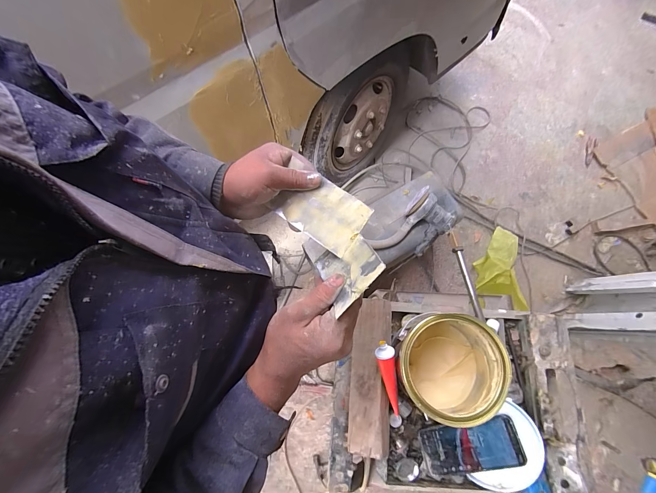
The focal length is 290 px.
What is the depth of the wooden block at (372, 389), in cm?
54.6
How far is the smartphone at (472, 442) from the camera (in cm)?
51.1
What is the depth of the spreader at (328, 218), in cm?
38.3
